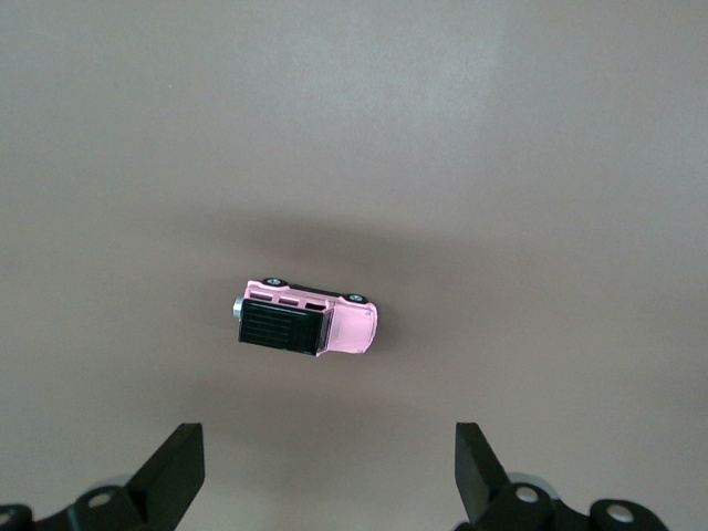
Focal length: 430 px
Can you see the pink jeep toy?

Yep.

